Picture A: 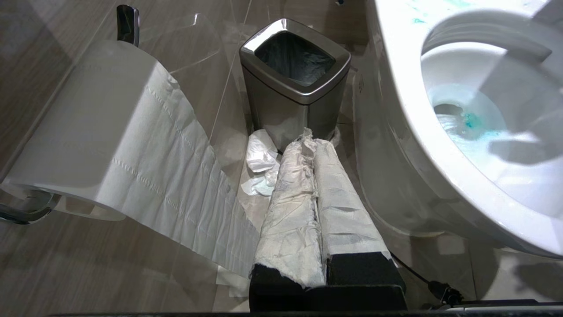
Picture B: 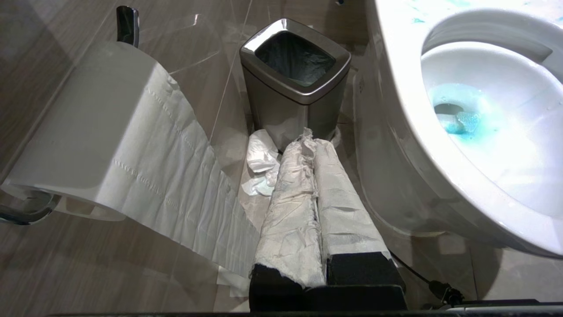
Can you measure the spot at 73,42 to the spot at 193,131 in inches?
4.4 inches
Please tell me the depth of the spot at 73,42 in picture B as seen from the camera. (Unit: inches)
8.9 inches
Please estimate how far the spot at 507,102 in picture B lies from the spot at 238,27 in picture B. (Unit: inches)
22.6 inches
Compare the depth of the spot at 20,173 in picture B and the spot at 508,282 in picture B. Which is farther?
The spot at 508,282 in picture B
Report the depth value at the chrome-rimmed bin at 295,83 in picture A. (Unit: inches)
23.3 inches
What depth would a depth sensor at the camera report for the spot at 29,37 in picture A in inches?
7.6 inches
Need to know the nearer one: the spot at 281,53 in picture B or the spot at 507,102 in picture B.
The spot at 507,102 in picture B
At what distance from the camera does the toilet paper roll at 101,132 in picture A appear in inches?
6.1 inches
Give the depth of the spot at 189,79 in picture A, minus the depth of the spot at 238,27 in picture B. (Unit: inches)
-7.9 inches
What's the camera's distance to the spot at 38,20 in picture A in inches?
7.8 inches
